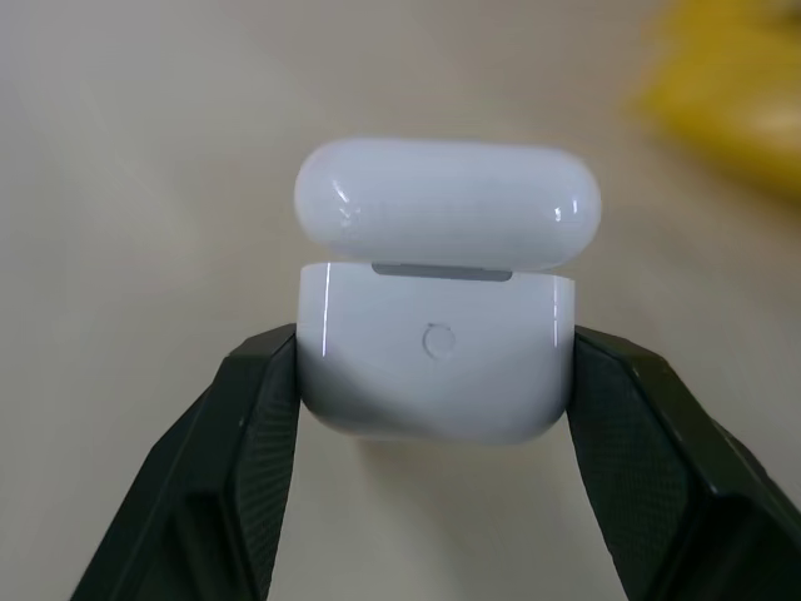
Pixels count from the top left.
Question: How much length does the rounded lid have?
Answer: About 51 mm.

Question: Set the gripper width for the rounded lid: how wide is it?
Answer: About 21 mm.

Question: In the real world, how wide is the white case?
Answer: About 49 mm.

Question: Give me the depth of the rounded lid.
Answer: About 78 mm.

